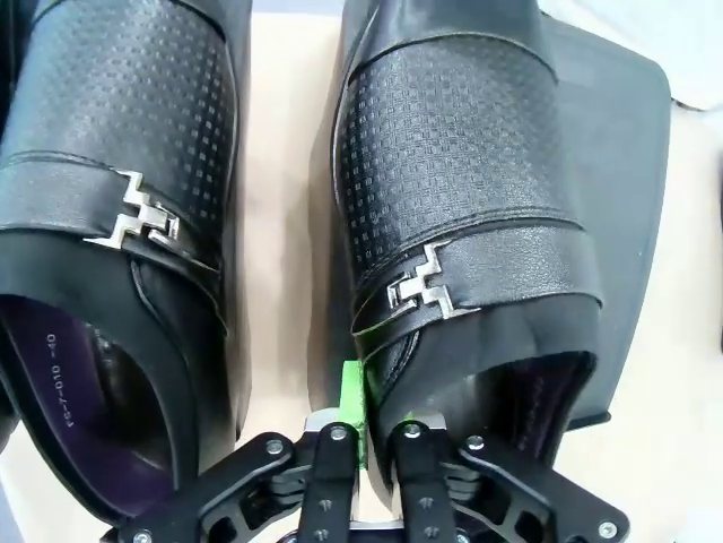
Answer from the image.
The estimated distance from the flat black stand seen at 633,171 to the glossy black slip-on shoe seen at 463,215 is 6.3 inches.
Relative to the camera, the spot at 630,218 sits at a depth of 8.3 inches.
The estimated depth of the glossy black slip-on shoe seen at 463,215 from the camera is 4.8 inches.
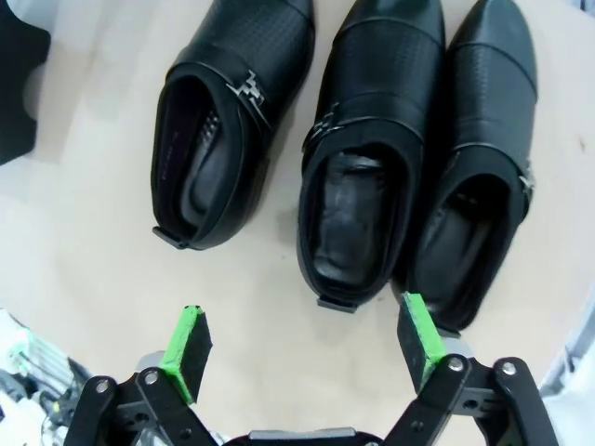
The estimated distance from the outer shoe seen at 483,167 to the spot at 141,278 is 13.4 inches.
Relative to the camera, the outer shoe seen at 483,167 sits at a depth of 6.3 inches.
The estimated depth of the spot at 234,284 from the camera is 12.7 inches.
